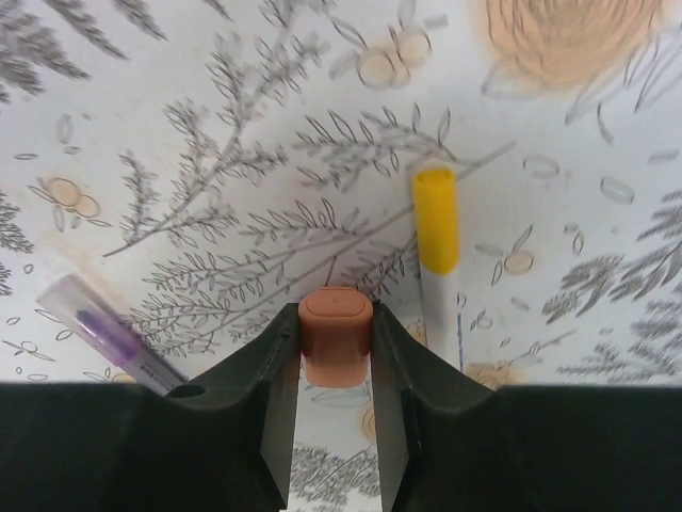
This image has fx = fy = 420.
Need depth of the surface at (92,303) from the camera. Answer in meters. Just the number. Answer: 0.155
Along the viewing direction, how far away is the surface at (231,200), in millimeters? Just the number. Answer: 131
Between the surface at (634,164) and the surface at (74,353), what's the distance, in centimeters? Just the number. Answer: 21.8
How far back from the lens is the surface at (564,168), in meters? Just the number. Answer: 0.119
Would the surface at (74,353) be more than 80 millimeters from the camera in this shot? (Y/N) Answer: Y
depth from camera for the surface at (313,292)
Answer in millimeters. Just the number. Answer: 141
